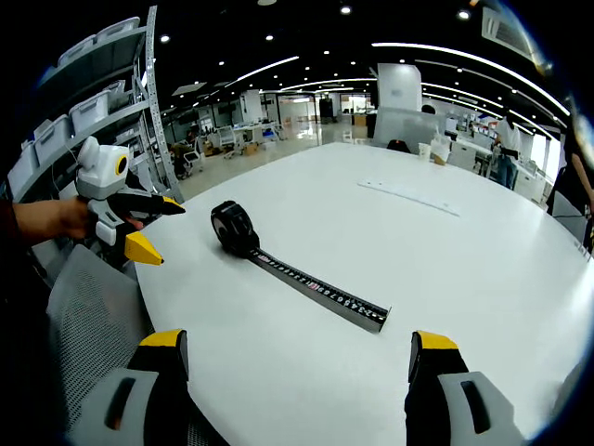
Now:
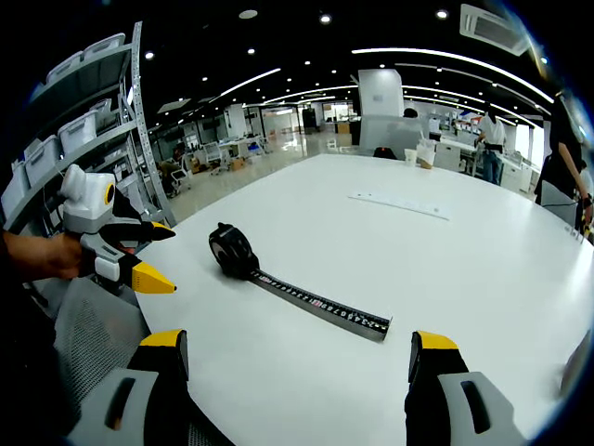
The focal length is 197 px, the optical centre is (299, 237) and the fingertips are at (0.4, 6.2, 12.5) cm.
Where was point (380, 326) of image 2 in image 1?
[377, 316]
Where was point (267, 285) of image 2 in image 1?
[266, 265]
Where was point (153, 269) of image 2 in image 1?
[147, 241]
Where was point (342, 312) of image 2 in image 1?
[338, 297]
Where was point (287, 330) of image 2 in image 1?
[281, 312]
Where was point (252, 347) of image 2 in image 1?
[245, 326]
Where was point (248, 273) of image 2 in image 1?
[247, 251]
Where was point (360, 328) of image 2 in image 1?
[356, 316]
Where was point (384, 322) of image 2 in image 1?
[382, 312]
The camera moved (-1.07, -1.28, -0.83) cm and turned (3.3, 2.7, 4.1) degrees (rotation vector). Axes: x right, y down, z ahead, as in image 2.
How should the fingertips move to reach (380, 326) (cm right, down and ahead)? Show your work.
In image 1: (377, 316)
Lens distortion: too large to triangulate
Estimated depth ≈ 20.5 cm
Right of the camera ≈ 9.7 cm
Down from the camera ≈ 10.7 cm
Offset = (right, down, depth) - fingertips = (9.7, 10.7, 20.5) - (0.4, 6.2, 12.5) = (9.3, 4.5, 8.0) cm
Is that point where the fingertips would close? no
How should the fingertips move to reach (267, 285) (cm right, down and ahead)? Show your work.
In image 1: (266, 265)
Lens distortion: small
Corrected for the turn = (266, 265) rotated by (-3.3, -2.7, -4.1) degrees = (259, 280)
Disparity in x = 259 - 267 = -8 px, too small to triangulate
Estimated depth ≈ 29.7 cm
Right of the camera ≈ -4.9 cm
Down from the camera ≈ 7.5 cm
Offset = (right, down, depth) - fingertips = (-4.9, 7.5, 29.7) - (0.4, 6.2, 12.5) = (-5.3, 1.3, 17.2) cm
Is that point where the fingertips would close? no
